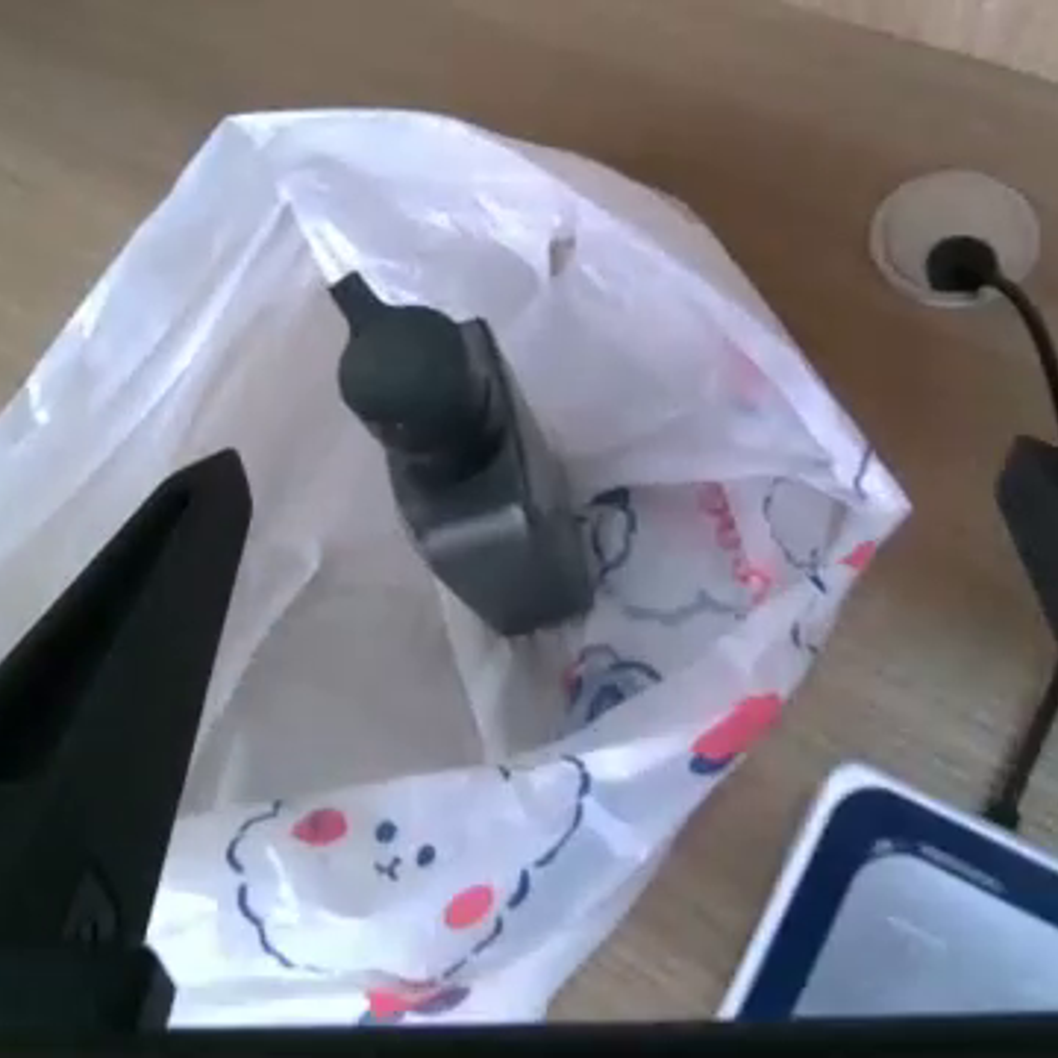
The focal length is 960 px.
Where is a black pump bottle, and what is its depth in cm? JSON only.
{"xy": [462, 483], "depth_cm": 24.3}
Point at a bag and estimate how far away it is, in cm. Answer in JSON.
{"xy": [342, 853], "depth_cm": 23.6}
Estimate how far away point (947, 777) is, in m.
0.28
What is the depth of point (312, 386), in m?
0.35
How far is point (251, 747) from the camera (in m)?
0.32
